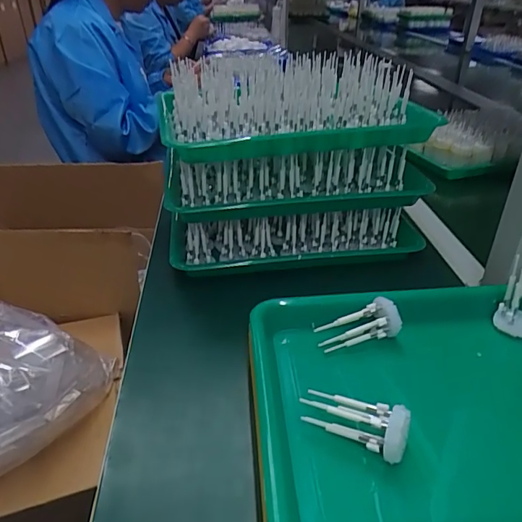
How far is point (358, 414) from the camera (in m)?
0.31
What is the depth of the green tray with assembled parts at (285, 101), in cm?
57.4
